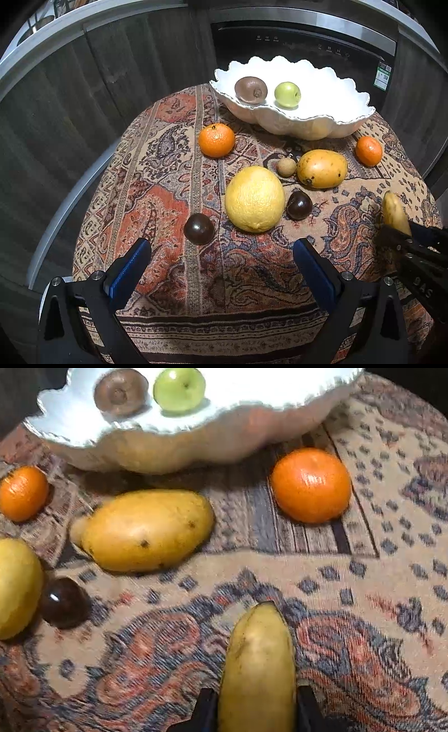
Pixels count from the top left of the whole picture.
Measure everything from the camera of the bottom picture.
The range offset of the spot at pixel <376, 450> beyond the banana at <258, 722> is 14 centimetres.
The range offset of the spot at pixel <174, 484> beyond the spot at pixel <10, 552> is 7 centimetres.
The range offset of the spot at pixel <388, 484> beyond the spot at pixel <317, 694> is 8 centimetres.
The range offset of the bowl at <167, 450> beyond the spot at pixel <109, 663> is 3 centimetres.
Judging by eye, the spot at pixel <34, 694> is 14 centimetres from the camera.
